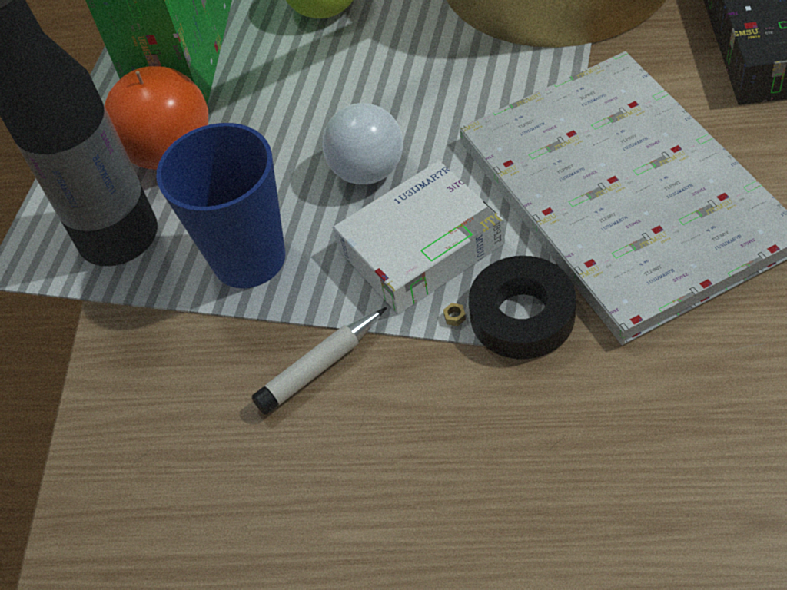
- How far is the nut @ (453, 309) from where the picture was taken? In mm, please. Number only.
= 700
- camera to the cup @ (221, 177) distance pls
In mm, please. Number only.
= 723
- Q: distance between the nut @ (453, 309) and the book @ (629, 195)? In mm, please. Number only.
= 143
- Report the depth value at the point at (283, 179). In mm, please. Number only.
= 789
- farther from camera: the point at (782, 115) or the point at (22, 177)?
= point at (22, 177)
